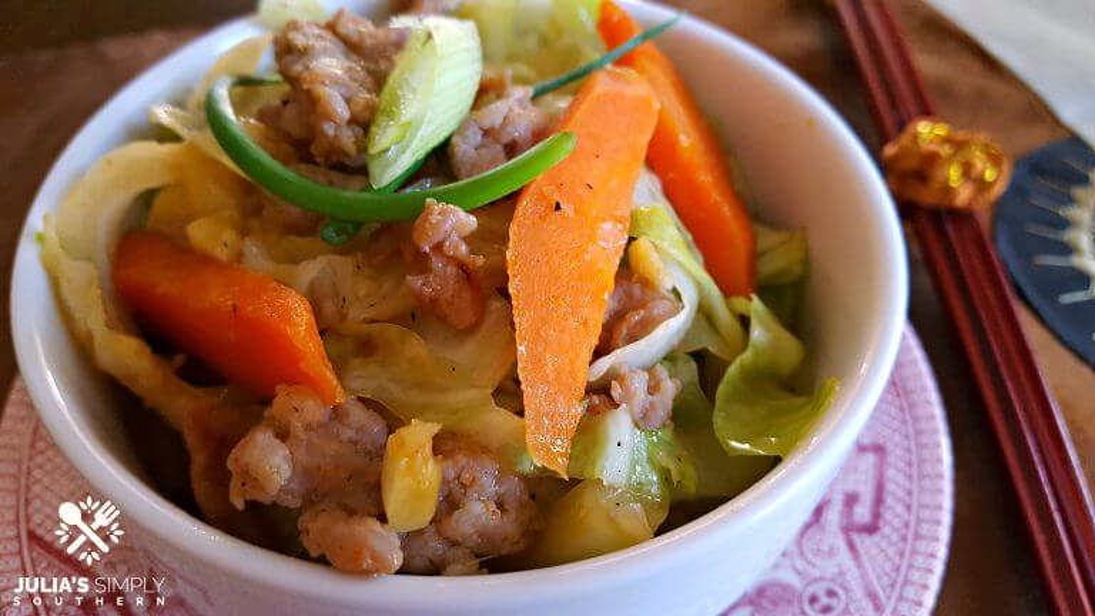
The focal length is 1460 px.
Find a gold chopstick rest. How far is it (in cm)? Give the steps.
Pixel: (946, 166)
Opposite edges: (883, 156), (1010, 177)
Apparent size = √((1010 − 883)² + (177 − 156)²) = 129 px
Actual size ≈ 2.4 cm
Distance from the camera = focal length × actual size / apparent size = 1460 × 2.4 / 129 = 27.2 cm
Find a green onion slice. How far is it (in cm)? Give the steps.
Pixel: (371, 200)
Opposite edges: (223, 149), (565, 157)
Apparent size = √((565 − 223)² + (157 − 149)²) = 342 px
Actual size ≈ 4.6 cm
Distance from the camera = focal length × actual size / apparent size = 1460 × 4.6 / 342 = 19.6 cm
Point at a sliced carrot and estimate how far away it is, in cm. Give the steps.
Pixel: (575, 254)
Opposite edges: (532, 457), (615, 69)
Apparent size = √((615 − 532)² + (457 − 69)²) = 397 px
Actual size ≈ 5.2 cm
Distance from the camera = focal length × actual size / apparent size = 1460 × 5.2 / 397 = 19.1 cm
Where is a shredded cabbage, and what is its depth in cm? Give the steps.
Pixel: (93, 264)
Opposite edges: (99, 161), (176, 427)
Apparent size = √((176 − 99)² + (427 − 161)²) = 277 px
Actual size ≈ 3.9 cm
Distance from the camera = focal length × actual size / apparent size = 1460 × 3.9 / 277 = 20.6 cm
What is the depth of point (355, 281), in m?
0.198
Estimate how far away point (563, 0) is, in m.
0.241
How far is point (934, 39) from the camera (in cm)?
35.4
